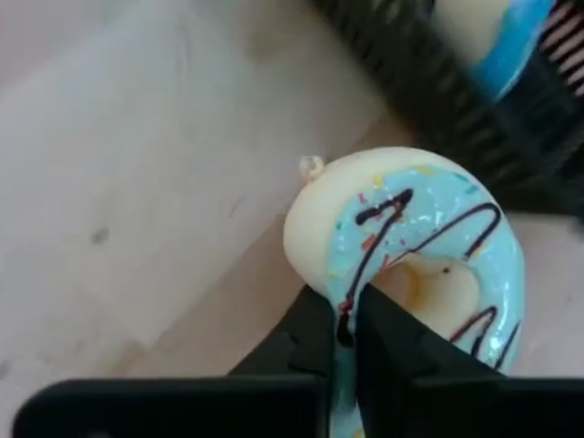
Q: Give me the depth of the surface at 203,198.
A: Approximately 137 millimetres.
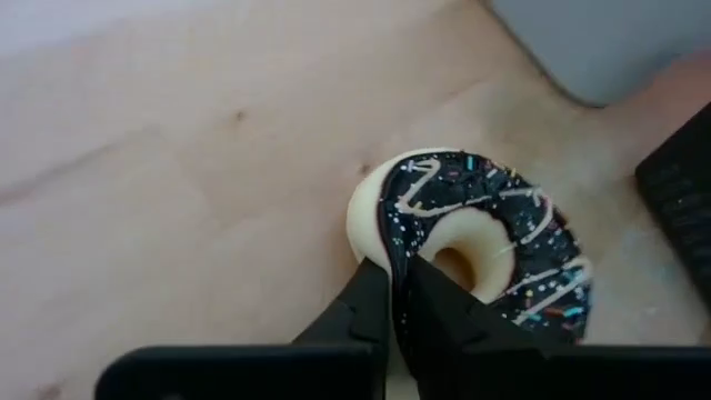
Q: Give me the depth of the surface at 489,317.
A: Approximately 68 millimetres.
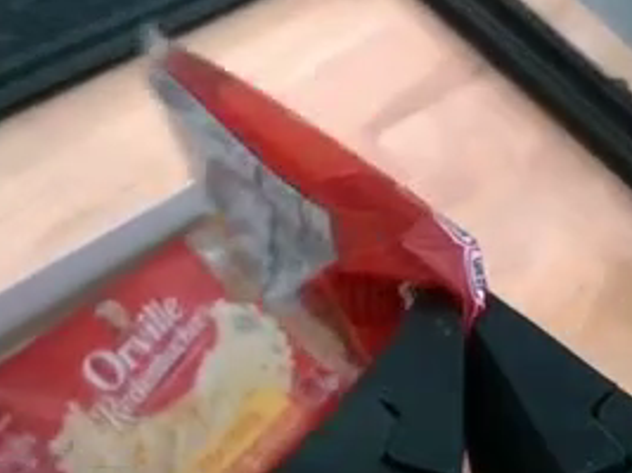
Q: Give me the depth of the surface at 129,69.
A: Approximately 434 millimetres.
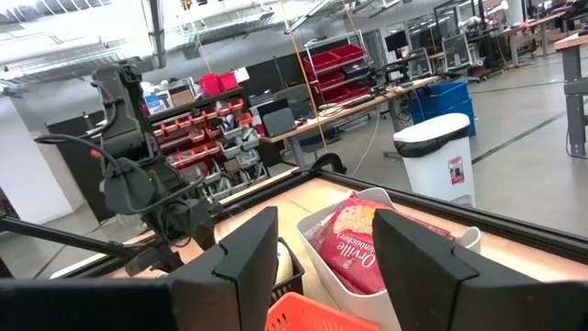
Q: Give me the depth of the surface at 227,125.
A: Approximately 2222 millimetres.
